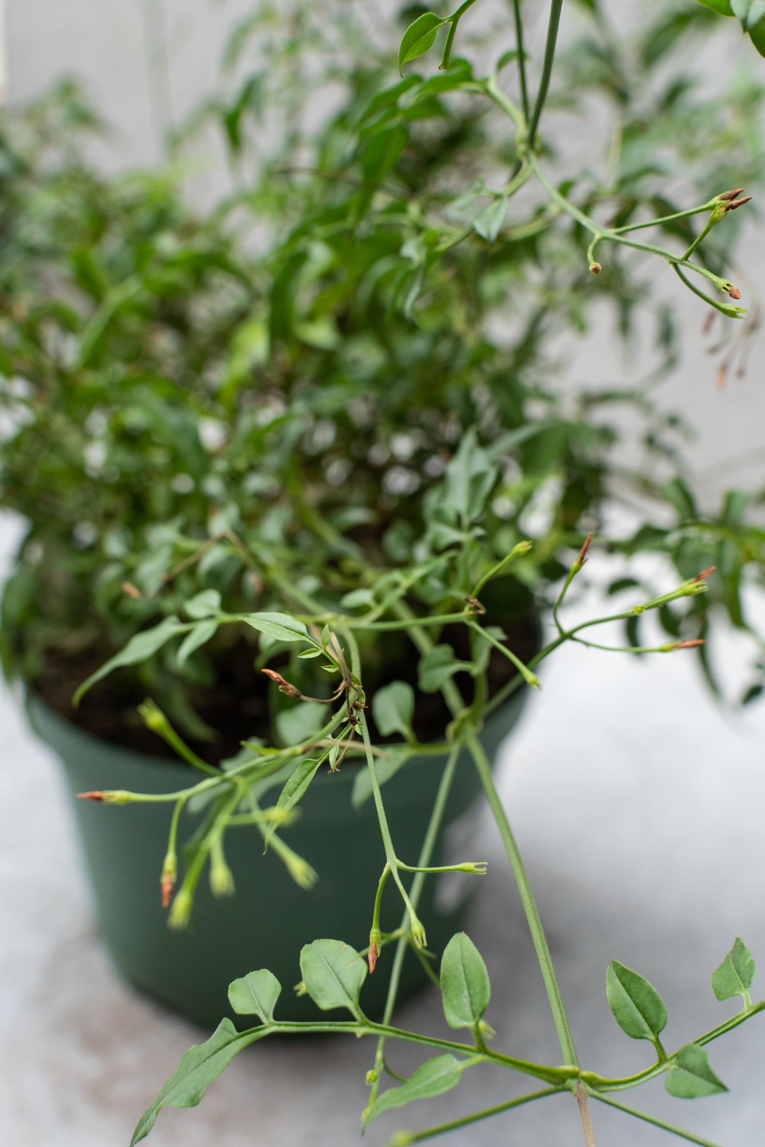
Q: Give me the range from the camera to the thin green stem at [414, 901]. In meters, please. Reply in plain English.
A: The camera is separated from the thin green stem at [414, 901] by 0.326 meters.
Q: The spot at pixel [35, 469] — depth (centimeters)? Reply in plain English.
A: From where the picture was taken, the spot at pixel [35, 469] is about 42.8 centimeters away.
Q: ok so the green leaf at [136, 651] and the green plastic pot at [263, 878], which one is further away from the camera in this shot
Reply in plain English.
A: Of the green leaf at [136, 651] and the green plastic pot at [263, 878], the one farther from the camera is the green plastic pot.
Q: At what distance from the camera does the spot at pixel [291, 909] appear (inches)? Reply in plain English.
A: In this image, the depth of the spot at pixel [291, 909] is roughly 16.4 inches.
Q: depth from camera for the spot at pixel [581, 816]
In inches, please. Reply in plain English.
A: The z-distance from the camera to the spot at pixel [581, 816] is 22.5 inches.
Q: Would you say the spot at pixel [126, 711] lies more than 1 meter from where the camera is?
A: No.
